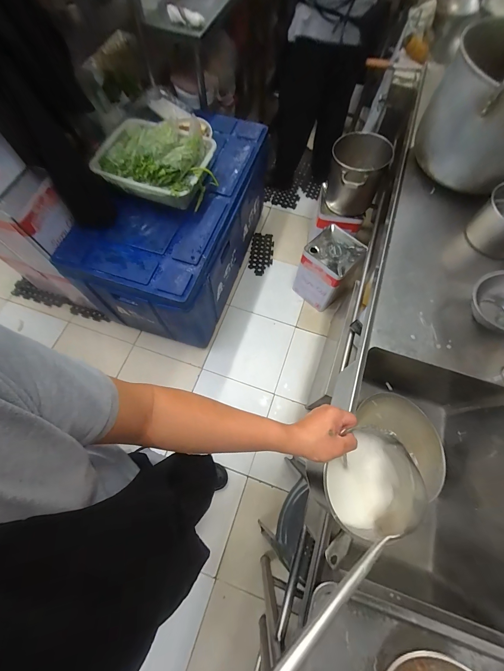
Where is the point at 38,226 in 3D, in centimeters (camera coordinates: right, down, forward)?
(-74.9, -38.2, 98.7)

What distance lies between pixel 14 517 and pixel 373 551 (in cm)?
43.2

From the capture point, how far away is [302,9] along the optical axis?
112.4 centimetres

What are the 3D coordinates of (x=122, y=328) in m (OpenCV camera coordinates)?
(-0.686, -0.039, 1.495)

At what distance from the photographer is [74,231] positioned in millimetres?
1038

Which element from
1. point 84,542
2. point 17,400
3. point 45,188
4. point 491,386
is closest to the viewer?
point 17,400

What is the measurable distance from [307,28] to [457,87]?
0.805m

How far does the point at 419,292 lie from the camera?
0.750 meters

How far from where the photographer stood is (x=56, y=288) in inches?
58.09

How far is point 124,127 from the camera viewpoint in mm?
1013

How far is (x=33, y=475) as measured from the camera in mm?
218

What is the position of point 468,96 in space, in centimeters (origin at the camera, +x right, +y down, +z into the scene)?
(51.1, -56.4, 66.5)

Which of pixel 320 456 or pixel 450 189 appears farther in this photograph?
pixel 450 189

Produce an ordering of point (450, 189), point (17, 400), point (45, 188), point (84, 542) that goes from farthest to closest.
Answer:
point (45, 188) → point (450, 189) → point (84, 542) → point (17, 400)

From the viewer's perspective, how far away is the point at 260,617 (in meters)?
1.061

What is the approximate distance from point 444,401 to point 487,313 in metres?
0.290

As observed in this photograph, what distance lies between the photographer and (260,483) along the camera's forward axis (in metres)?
1.271

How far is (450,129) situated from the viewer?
75.5 cm

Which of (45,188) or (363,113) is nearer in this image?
(45,188)

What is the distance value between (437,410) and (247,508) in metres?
0.873

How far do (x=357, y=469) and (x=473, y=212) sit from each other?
815 millimetres

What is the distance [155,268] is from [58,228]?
0.370 m

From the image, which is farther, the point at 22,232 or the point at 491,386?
the point at 22,232
